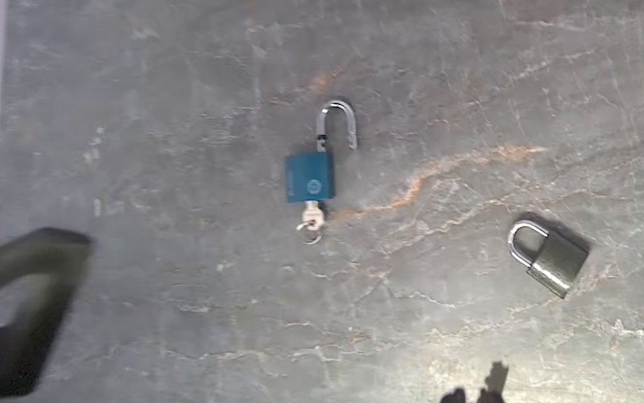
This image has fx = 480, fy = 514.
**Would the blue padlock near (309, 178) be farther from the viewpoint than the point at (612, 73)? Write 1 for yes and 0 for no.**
1

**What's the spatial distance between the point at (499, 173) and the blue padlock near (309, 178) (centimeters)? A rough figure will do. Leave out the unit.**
15

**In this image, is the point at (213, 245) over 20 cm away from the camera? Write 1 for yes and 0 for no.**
1

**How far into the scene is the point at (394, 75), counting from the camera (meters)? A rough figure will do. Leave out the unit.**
0.35

